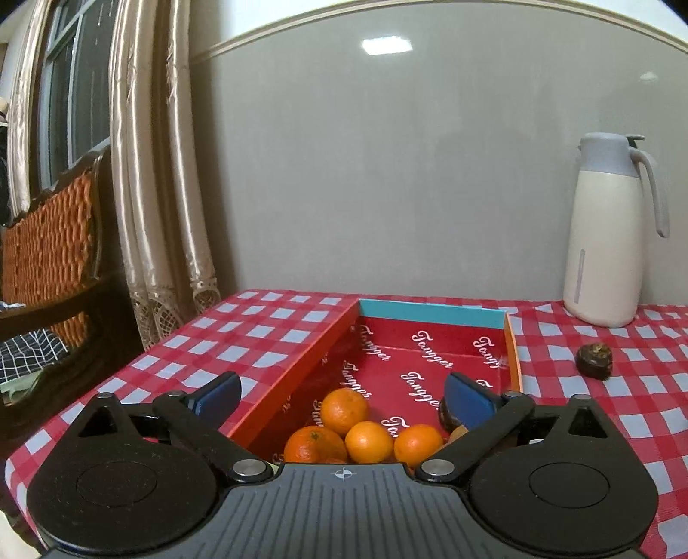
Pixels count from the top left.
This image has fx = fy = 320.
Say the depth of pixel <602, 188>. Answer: roughly 29.7 cm
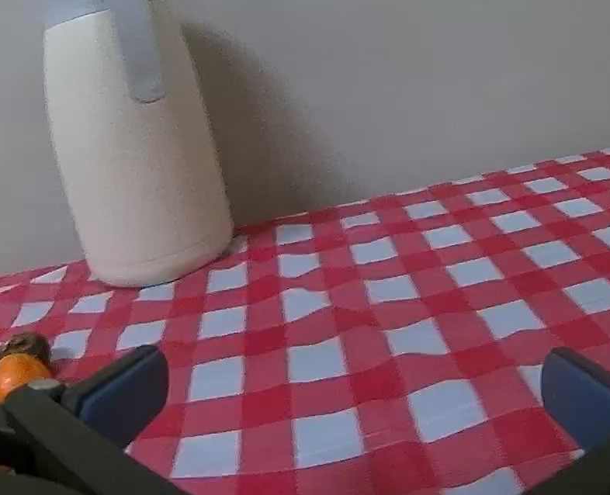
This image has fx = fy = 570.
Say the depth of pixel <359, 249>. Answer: roughly 42.9 cm
